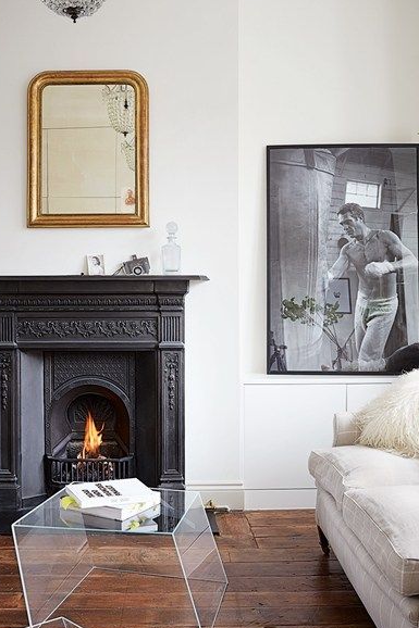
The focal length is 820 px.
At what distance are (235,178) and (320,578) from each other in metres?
2.04

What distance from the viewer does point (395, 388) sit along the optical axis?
11.6 ft

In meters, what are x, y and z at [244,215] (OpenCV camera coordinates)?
(0.20, -0.57, 4.71)

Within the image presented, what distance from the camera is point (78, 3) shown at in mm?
2541

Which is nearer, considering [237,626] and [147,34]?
[237,626]

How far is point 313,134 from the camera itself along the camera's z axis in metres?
4.71

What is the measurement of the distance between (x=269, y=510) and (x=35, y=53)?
2.75 m

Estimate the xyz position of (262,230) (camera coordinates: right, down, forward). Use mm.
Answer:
(306, -479, 4719)

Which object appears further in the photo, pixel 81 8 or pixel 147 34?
pixel 147 34

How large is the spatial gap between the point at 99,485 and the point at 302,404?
5.21 feet

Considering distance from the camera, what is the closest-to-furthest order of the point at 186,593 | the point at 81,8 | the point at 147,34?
the point at 81,8, the point at 186,593, the point at 147,34

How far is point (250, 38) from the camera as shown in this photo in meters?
4.69

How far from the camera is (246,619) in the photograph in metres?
3.02

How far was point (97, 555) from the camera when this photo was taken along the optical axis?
3409mm

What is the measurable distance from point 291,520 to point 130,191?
74.9 inches

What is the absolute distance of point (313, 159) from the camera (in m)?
4.63

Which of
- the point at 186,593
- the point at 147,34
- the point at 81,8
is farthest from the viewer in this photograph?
the point at 147,34

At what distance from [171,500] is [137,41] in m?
2.46

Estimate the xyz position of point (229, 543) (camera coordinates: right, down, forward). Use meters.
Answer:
(0.09, 1.07, 3.90)

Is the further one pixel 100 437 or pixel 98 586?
pixel 100 437

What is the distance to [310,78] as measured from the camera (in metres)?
4.70

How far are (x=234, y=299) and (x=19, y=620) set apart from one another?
2.00 metres

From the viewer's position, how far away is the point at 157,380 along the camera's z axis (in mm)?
4348
